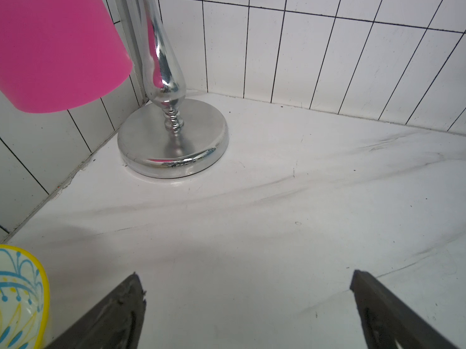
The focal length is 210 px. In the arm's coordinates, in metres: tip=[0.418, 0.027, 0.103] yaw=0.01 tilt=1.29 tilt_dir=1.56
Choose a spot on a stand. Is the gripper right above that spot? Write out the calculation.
Stand: at (173, 142)
Going straight down, the gripper lands at: (233, 330)
Offset right in the picture ≈ -0.082 m
Offset up in the picture ≈ 0.176 m
Picture right, in the arm's axes = (cos(yaw), sin(yaw)) = (cos(0.01), sin(0.01)) = (1.000, 0.010)
Picture up, in the arm's axes = (-sin(yaw), cos(yaw)) = (-0.010, 1.000)
Move = offset right * picture right + offset up * picture up = -0.082 * (1.000, 0.010) + 0.176 * (-0.010, 1.000) = (-0.084, 0.175) m
Goal = tip + move = (0.418, 0.027) + (-0.084, 0.175) = (0.334, 0.202) m
Distance to move = sqrt((-0.084)^2 + 0.175^2) = 0.194 m
Lined up (within 0.02 m)? 0.194 >= 0.02, so no
